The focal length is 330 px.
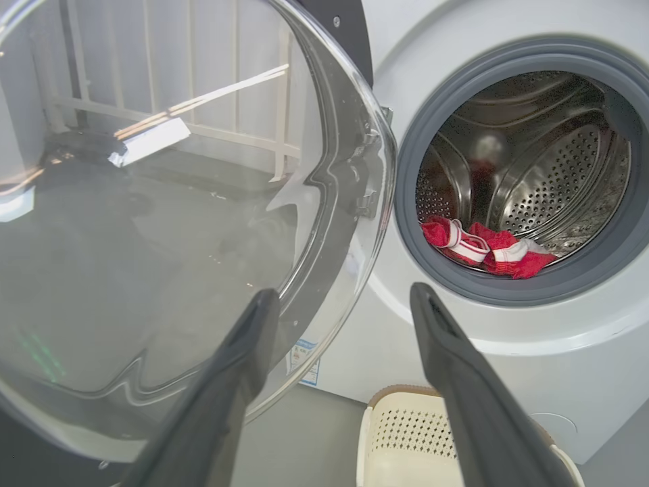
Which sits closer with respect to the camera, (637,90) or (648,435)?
(637,90)

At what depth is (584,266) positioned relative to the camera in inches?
16.04

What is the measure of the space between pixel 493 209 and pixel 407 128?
395 mm

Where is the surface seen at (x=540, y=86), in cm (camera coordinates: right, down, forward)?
(37.2, -27.1, 53.0)

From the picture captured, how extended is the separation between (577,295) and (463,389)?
1.539 ft

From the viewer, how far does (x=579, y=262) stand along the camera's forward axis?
16.41 inches

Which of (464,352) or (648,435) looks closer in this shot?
(464,352)

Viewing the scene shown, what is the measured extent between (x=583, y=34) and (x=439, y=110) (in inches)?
5.94

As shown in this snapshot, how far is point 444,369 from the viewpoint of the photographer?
75 millimetres

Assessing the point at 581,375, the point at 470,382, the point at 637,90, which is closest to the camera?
the point at 470,382

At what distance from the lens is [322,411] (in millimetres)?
611

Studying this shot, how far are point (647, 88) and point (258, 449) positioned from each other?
0.697m

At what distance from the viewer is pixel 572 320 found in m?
0.430

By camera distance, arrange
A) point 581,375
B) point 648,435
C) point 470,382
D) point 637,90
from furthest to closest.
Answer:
point 648,435 → point 581,375 → point 637,90 → point 470,382

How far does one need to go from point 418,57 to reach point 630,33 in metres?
0.203

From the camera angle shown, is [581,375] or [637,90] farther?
[581,375]

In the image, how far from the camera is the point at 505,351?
1.535 feet

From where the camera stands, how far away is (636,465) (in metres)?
0.550

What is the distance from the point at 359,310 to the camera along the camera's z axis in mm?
502

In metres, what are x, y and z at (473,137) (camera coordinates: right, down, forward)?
(0.289, -0.205, 0.617)

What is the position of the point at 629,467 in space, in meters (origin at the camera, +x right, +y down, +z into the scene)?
(0.560, 0.416, 0.547)

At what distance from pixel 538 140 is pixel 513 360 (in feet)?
1.335

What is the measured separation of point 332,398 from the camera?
0.634m
